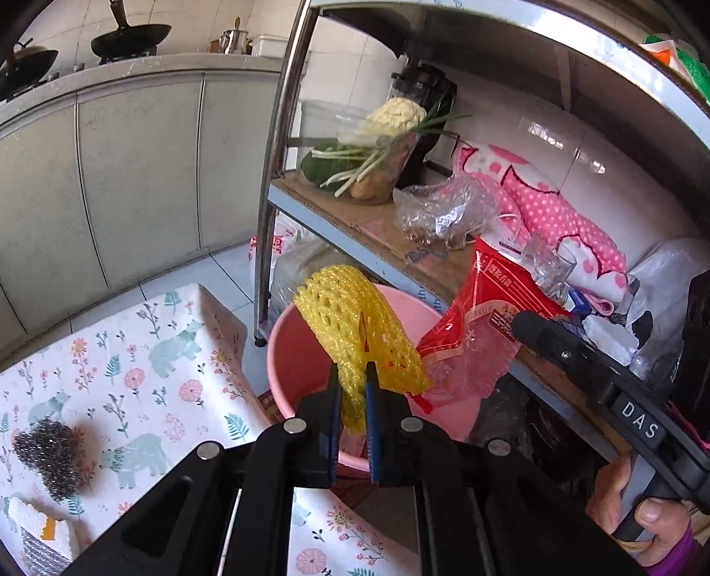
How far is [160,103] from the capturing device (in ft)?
1.717

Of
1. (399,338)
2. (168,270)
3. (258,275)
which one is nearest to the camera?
(399,338)

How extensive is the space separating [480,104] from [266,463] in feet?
2.452

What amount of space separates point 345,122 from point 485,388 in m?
0.396

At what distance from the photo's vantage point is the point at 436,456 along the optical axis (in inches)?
2.46

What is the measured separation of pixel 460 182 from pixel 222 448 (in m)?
0.392

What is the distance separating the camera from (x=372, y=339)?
125 mm

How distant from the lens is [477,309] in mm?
144

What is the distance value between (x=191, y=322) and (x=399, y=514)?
447 millimetres

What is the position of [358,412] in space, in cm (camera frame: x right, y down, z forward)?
(0.1, 4.9, 10.4)

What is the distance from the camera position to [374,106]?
2.335 ft

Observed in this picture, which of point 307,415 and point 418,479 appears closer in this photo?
point 418,479

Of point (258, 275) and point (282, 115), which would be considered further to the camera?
point (258, 275)

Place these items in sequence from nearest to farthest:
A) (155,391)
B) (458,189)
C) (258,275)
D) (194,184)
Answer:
(155,391) → (458,189) → (258,275) → (194,184)

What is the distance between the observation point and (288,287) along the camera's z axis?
56.2 cm

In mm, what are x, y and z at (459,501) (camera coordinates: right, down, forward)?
(24, 47, 47)

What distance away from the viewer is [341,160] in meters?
0.419

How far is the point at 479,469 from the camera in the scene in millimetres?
61

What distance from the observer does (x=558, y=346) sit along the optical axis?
0.118 m

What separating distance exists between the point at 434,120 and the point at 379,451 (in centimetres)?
48.1

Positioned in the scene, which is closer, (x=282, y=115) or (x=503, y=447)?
(x=503, y=447)

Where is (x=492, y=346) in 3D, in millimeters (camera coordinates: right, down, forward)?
(81, 34, 150)

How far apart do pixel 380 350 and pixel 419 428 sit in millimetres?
54
